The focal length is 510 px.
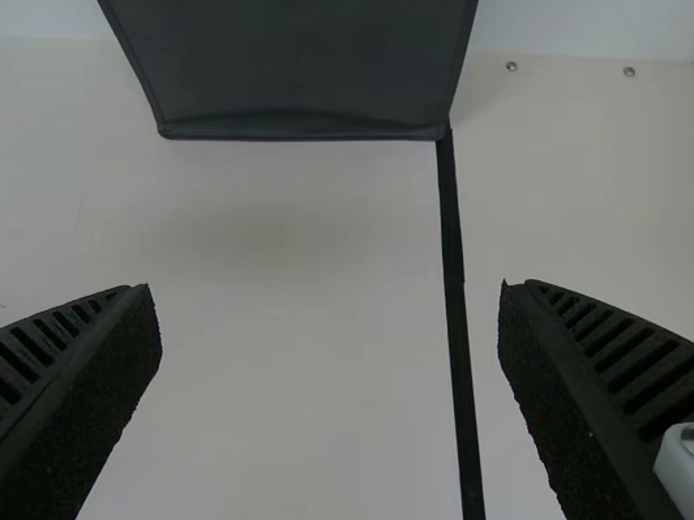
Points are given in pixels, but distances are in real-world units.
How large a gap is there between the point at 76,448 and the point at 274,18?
38.4cm

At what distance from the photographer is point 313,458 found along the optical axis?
401mm

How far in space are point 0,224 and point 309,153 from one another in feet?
0.98

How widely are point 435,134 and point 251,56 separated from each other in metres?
0.20

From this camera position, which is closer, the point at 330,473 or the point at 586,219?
the point at 330,473

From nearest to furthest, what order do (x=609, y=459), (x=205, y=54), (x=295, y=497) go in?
1. (x=609, y=459)
2. (x=295, y=497)
3. (x=205, y=54)

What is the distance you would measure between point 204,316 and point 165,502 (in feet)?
0.49

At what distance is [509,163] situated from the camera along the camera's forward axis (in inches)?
20.66

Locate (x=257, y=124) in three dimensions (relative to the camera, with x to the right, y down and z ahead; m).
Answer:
(-0.089, -0.136, 0.516)

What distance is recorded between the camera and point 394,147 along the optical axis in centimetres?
53.1

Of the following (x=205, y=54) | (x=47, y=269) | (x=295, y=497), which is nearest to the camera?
(x=295, y=497)

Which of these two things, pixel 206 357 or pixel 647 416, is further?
pixel 206 357

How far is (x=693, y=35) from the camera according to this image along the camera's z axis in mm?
561

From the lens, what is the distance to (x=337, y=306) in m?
0.46

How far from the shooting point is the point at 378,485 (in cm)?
39.3

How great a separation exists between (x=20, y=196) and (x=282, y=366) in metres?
0.31

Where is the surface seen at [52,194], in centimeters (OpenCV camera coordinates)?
(-28.5, -6.3, 50.3)

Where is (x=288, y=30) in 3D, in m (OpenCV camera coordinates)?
(-0.046, -0.183, 0.410)

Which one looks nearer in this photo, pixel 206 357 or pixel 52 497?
pixel 52 497

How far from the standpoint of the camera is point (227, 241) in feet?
1.58

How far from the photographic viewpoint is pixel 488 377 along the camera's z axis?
0.43 metres

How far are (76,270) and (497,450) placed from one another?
39.8cm

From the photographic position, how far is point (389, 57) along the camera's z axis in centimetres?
43.8
